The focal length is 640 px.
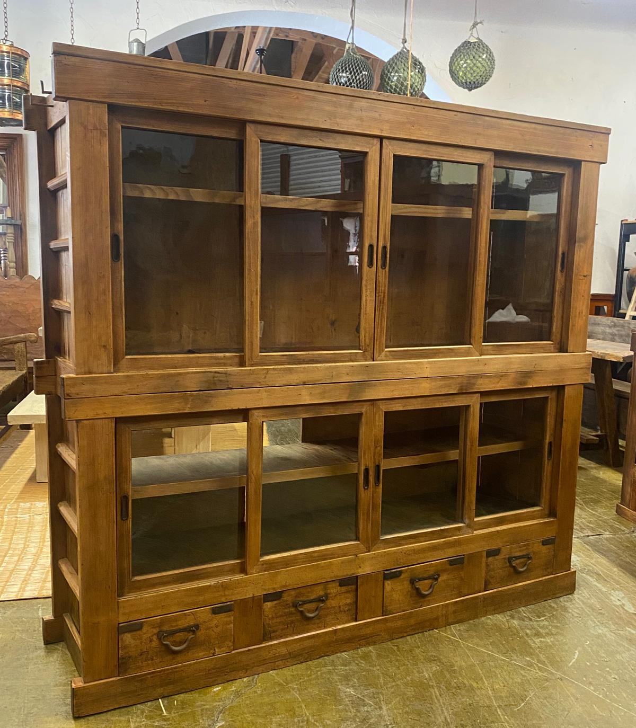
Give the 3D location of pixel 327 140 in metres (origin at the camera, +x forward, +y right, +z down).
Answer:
(1.87, 0.03, -0.65)

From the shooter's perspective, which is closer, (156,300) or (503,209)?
(156,300)

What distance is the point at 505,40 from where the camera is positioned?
4797 millimetres

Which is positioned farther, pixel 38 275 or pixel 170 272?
pixel 38 275

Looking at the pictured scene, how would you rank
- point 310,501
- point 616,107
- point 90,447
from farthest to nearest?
point 616,107 > point 310,501 > point 90,447

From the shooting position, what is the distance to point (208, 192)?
178cm

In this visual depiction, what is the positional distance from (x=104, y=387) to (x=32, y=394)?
8.86ft

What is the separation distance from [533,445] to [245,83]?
159 centimetres

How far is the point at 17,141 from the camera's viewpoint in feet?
16.0

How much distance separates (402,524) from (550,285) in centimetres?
100

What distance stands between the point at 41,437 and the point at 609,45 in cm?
503

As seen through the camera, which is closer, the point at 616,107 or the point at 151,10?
the point at 151,10

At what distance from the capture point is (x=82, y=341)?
64.5 inches

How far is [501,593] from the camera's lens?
230cm

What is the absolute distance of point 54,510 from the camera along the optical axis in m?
2.00

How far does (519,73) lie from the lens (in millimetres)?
4871

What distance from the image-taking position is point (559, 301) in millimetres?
2311

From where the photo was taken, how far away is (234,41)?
6242 mm

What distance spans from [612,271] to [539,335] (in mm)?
3608

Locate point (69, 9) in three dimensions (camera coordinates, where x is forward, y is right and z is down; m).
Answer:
(4.29, -1.66, -2.36)

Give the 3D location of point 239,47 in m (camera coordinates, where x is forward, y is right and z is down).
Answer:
(6.49, -0.79, -3.19)

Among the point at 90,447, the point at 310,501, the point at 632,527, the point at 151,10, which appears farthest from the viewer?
the point at 151,10

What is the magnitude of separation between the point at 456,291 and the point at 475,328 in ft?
0.47
